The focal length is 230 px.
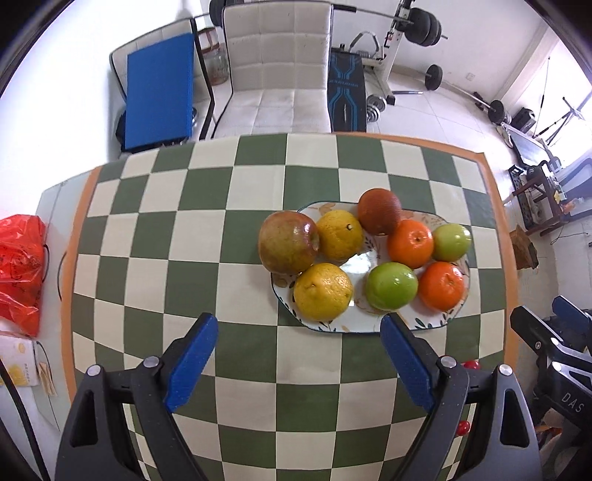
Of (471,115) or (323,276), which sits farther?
(471,115)

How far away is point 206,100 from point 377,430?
1.15 metres

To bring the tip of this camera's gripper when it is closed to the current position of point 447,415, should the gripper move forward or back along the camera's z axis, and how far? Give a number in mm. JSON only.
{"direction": "back", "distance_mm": 85}

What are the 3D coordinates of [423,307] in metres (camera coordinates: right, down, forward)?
(0.165, 0.073, 0.261)

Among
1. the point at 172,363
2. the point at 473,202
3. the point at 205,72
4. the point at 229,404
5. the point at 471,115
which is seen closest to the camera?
the point at 172,363

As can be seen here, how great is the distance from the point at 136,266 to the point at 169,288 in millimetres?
73

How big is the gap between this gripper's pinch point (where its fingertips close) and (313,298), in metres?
0.08

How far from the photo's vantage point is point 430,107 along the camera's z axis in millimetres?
1369

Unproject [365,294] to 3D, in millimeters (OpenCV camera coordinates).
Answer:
(82, 52, 268)

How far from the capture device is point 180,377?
72mm

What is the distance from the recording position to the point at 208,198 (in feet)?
1.00

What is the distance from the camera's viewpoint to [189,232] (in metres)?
0.29

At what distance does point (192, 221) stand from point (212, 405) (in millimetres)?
255

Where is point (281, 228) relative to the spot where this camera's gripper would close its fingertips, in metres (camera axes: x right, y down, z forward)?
(-0.015, -0.056, 0.081)

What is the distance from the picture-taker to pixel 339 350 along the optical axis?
0.843 feet

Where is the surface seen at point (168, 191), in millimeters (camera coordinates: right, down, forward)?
(-204, -94, 307)

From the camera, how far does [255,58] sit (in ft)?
2.05

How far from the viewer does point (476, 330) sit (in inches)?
10.23

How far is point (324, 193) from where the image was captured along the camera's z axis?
1.012 feet

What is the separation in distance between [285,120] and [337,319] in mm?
722

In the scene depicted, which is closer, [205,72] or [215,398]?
[215,398]

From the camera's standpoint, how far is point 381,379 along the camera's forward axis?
246mm

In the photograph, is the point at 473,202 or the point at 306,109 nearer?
the point at 473,202

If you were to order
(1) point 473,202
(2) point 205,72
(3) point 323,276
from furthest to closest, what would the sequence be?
(2) point 205,72 > (1) point 473,202 > (3) point 323,276

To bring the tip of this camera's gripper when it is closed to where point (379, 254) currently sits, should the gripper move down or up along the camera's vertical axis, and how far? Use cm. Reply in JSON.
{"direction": "up", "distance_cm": 3.1}

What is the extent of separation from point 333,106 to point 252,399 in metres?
1.37

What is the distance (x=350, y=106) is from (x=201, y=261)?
1.28 metres
